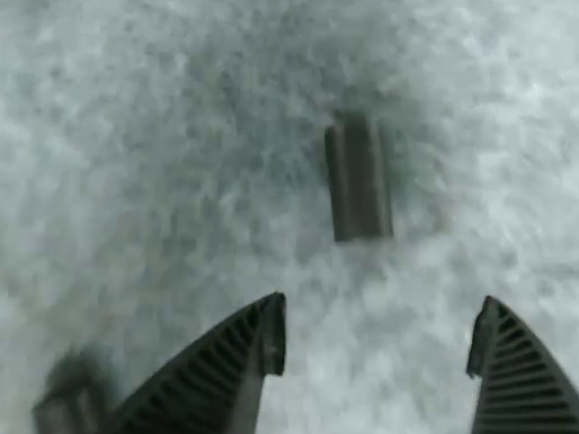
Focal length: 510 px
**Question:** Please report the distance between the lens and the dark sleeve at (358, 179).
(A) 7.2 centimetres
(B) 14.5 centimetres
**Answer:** (B) 14.5 centimetres

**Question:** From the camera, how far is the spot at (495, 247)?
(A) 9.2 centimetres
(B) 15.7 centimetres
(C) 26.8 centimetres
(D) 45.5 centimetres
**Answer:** (B) 15.7 centimetres

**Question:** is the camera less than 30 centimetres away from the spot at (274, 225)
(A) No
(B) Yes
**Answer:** (B) Yes

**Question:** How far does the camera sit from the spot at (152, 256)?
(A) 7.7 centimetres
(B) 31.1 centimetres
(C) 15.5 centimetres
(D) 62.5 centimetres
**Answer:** (C) 15.5 centimetres

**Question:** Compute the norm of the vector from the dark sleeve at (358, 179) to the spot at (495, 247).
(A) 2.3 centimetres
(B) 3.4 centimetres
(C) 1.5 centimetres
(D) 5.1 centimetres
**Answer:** (D) 5.1 centimetres

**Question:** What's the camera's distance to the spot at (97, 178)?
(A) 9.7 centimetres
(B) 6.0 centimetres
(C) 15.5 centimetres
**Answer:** (C) 15.5 centimetres

